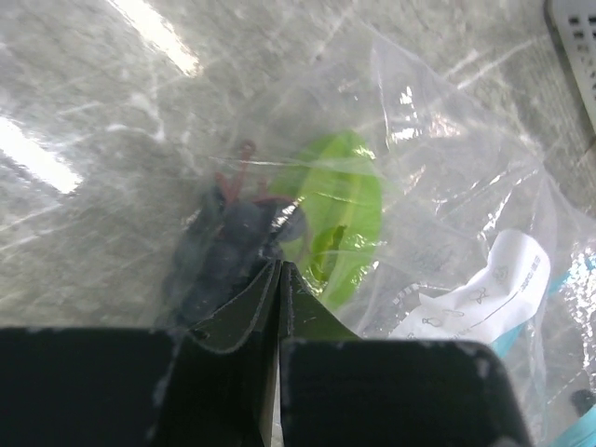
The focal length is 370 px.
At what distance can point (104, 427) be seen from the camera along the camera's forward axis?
0.029 m

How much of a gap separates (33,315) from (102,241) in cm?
4.8

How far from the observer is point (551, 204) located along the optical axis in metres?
0.302

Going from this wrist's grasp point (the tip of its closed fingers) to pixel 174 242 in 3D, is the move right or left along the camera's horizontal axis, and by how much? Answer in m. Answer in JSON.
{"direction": "left", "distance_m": 0.058}

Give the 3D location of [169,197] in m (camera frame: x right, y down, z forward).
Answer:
(-0.064, -0.014, 0.183)

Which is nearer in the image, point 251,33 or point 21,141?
point 21,141

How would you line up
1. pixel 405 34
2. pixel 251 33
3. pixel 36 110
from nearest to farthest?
pixel 36 110, pixel 251 33, pixel 405 34

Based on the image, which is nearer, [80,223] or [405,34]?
[80,223]

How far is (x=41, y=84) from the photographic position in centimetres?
15.0

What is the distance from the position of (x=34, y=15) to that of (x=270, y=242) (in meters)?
0.130

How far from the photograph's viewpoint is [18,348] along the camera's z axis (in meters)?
0.033

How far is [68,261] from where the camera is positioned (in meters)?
0.173

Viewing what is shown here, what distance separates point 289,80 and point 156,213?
96 millimetres

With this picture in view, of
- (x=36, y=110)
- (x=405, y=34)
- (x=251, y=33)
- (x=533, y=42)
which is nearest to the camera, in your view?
(x=36, y=110)

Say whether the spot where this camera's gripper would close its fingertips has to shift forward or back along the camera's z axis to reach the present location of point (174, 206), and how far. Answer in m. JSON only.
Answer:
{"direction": "forward", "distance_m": 0.035}

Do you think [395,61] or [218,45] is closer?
[218,45]

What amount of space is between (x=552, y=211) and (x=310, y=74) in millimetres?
248

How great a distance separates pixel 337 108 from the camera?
8.02 inches

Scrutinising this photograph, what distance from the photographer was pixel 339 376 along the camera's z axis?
0.031 meters

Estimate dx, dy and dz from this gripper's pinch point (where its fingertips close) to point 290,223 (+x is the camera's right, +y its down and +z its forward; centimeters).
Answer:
(0.3, -1.9, 1.5)

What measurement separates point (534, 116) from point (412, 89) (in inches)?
4.56

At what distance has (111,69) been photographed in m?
0.158

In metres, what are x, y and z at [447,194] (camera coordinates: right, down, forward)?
(0.106, -0.022, 0.255)

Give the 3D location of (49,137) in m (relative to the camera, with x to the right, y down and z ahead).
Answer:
(-0.107, -0.038, 0.156)

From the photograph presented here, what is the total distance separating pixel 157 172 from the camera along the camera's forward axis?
177 millimetres

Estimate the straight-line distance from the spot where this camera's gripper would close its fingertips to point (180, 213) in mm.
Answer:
70

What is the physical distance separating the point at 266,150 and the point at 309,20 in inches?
2.72
